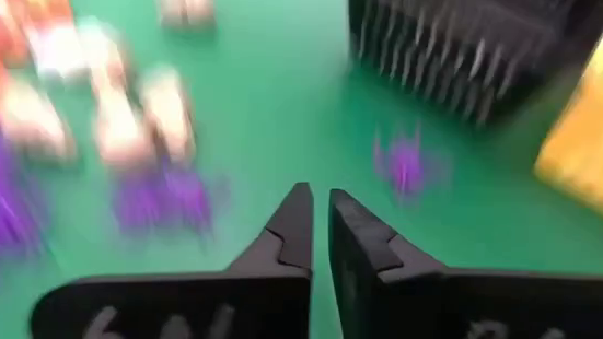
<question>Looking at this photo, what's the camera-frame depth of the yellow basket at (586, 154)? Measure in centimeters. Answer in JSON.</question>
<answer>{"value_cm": 14}</answer>
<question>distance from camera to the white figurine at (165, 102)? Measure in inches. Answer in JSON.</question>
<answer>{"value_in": 7}</answer>
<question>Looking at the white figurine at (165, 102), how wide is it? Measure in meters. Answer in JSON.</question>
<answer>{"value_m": 0.02}</answer>
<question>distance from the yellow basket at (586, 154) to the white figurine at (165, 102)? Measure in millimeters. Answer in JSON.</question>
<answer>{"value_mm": 185}</answer>
